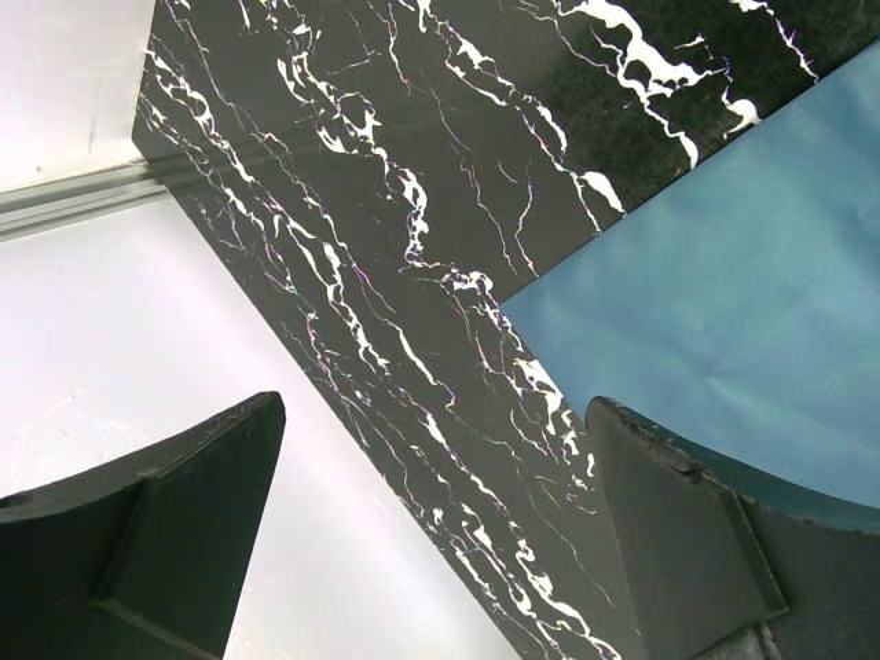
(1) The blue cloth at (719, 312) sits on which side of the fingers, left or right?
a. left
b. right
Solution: b. right
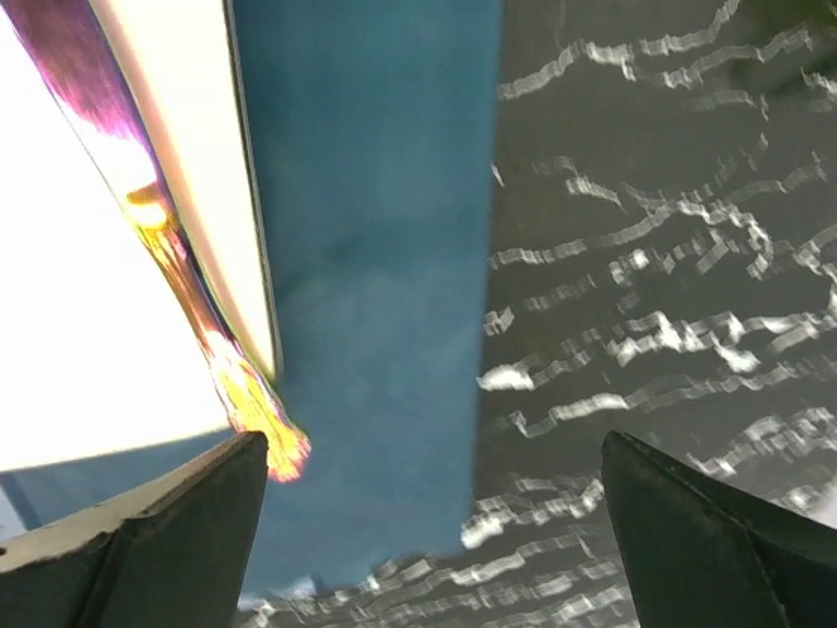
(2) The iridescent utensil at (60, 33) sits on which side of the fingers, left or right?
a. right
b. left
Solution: b. left
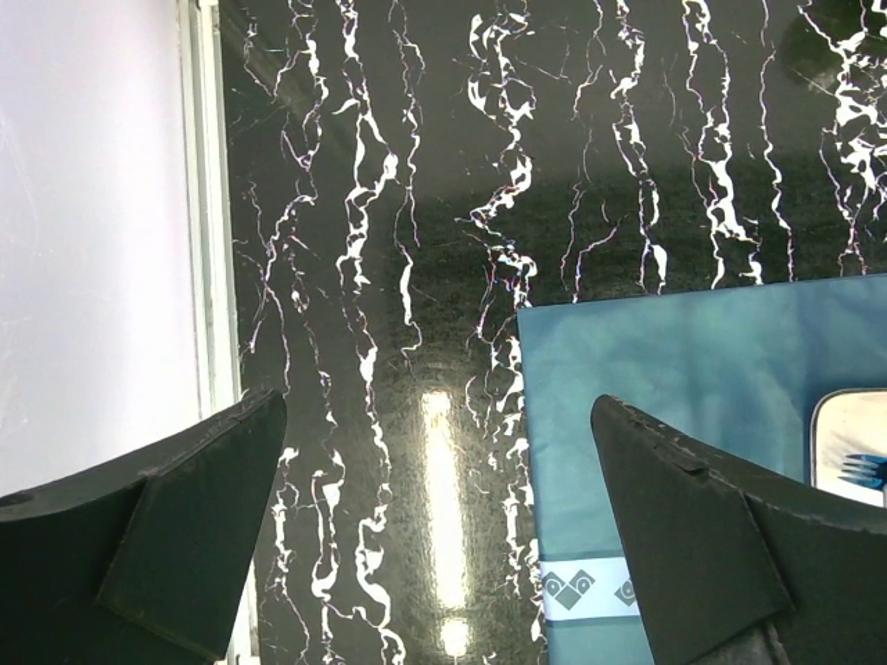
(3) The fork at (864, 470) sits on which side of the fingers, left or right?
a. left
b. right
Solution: b. right
